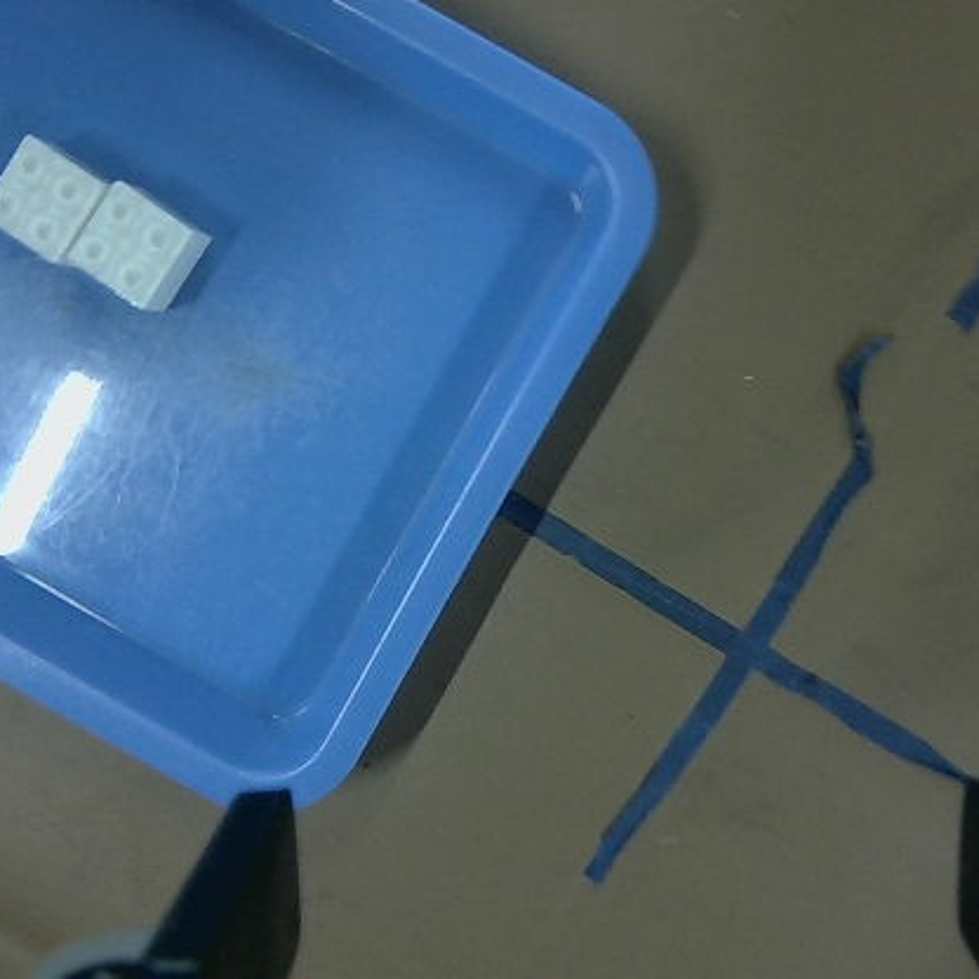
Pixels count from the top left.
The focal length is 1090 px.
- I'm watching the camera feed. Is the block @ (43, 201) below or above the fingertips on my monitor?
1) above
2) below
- 1
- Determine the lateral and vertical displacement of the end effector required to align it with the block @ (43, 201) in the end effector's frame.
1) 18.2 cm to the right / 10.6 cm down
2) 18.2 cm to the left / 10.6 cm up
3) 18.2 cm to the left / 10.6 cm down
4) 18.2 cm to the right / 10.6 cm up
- 2
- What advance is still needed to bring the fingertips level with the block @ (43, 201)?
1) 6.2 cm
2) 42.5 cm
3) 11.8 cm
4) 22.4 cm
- 4
